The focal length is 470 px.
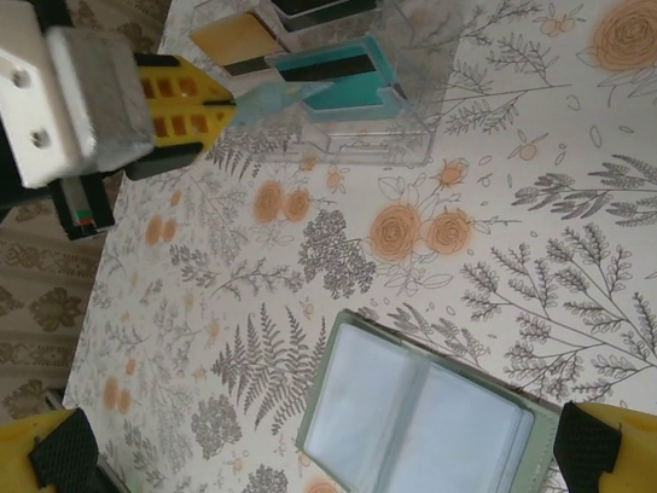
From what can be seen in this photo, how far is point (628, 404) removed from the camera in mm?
213

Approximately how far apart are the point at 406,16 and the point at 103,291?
0.52 m

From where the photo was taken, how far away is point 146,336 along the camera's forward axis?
1.740 feet

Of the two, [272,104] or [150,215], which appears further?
[150,215]

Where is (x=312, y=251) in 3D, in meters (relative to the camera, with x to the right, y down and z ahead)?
(-0.013, 0.004, 0.375)

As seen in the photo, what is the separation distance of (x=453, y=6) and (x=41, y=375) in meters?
0.73

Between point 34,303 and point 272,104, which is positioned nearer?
point 272,104

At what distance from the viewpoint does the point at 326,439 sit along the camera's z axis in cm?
31.8

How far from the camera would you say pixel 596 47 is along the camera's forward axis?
10.11 inches

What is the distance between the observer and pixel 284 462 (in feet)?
1.14

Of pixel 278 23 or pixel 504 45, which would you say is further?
pixel 278 23

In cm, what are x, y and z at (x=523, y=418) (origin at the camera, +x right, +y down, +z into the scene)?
(9.8, 8.6, 23.6)

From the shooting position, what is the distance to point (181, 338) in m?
0.48

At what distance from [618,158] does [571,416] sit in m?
0.19

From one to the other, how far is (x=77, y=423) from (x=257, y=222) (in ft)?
1.15

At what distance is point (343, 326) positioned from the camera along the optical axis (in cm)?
32.2

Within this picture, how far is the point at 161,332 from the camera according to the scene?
0.51 m

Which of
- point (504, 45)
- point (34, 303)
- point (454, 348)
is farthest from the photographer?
point (34, 303)

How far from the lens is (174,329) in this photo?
492 millimetres

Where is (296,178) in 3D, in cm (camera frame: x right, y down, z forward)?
(-2.8, -5.9, 40.7)

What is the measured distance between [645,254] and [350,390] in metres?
0.18

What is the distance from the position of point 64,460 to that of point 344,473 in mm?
251

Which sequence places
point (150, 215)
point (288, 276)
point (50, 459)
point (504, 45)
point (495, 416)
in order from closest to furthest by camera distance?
point (50, 459) → point (495, 416) → point (504, 45) → point (288, 276) → point (150, 215)
